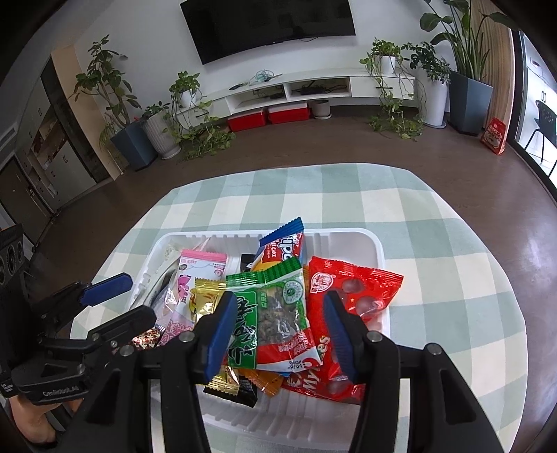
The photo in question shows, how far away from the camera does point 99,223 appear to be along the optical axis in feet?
4.946

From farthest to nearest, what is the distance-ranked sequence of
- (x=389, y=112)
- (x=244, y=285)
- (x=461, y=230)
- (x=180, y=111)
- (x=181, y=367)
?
(x=180, y=111)
(x=389, y=112)
(x=461, y=230)
(x=244, y=285)
(x=181, y=367)

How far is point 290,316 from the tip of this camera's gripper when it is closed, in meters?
0.014

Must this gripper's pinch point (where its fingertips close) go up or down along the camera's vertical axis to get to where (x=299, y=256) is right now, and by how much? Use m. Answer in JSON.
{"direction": "up", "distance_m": 0.023}

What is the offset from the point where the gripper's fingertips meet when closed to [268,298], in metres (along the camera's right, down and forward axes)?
(-0.009, 0.003, 0.014)

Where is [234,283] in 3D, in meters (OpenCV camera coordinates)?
(-0.035, 0.033, 0.163)

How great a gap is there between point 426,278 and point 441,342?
2.66 inches

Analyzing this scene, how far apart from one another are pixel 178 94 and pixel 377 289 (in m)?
2.028

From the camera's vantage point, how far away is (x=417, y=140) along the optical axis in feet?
3.749

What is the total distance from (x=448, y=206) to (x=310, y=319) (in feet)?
0.783

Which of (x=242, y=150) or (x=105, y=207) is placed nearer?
(x=242, y=150)

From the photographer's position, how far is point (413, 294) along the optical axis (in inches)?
6.76

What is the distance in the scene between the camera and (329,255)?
21.6 centimetres

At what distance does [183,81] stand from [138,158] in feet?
3.149

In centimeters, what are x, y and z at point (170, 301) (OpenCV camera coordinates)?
(-10.3, 5.7, 17.7)

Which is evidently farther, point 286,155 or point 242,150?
point 242,150

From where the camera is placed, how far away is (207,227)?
11.61 inches

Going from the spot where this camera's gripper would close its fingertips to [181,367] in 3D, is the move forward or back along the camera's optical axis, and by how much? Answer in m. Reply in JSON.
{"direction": "back", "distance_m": 0.072}

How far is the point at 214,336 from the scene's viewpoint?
3.08 inches

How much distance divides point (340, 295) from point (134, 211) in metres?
1.747

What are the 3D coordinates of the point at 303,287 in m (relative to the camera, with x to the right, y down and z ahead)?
(0.016, 0.031, 0.141)

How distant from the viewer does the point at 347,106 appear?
5.248 ft

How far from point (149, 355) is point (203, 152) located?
184.6 cm

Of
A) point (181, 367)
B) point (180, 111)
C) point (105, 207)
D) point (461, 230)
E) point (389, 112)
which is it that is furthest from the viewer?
point (105, 207)

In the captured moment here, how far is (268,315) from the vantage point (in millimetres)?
136

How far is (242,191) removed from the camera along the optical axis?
1.040 ft

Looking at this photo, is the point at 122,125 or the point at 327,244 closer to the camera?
the point at 327,244
